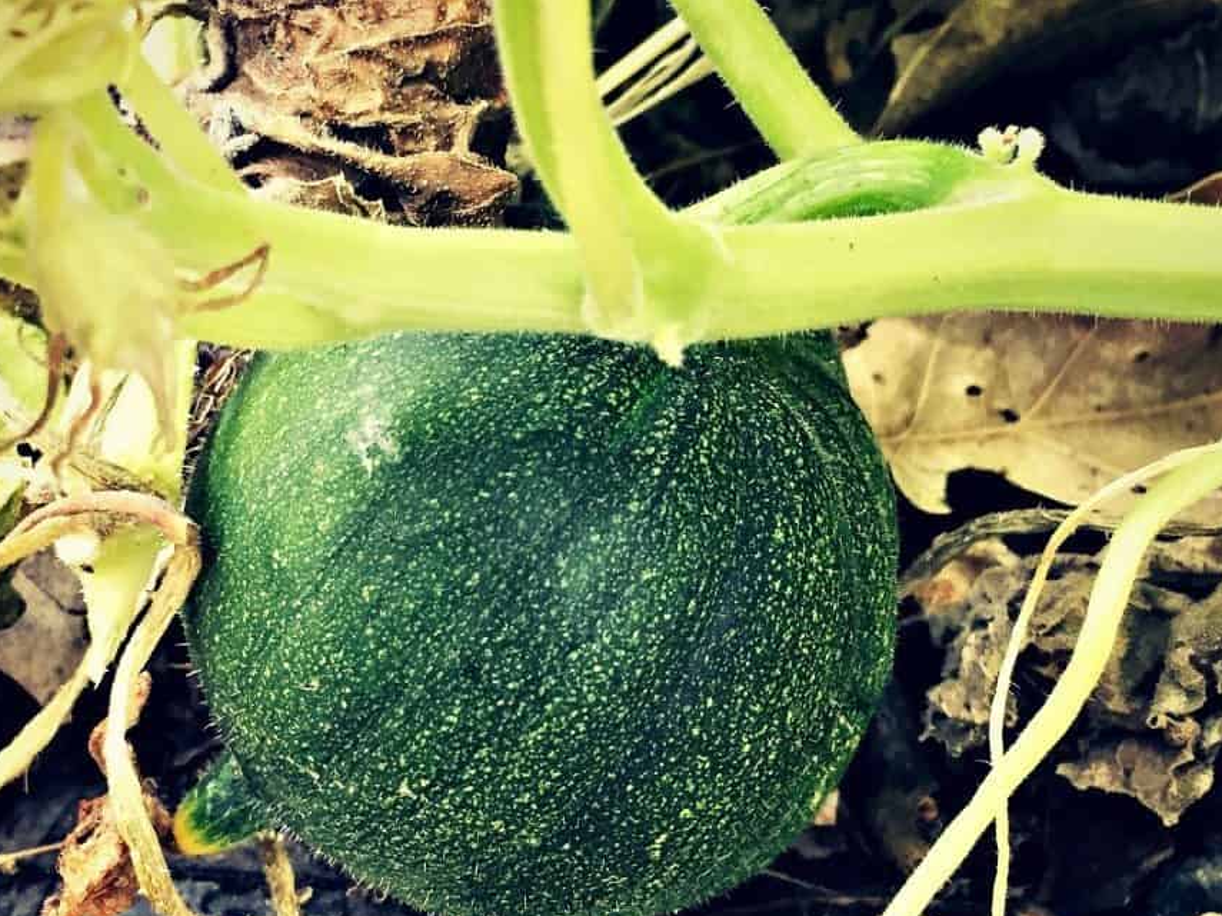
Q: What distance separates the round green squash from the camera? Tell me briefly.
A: From the lens, the round green squash is about 27.6 cm away.
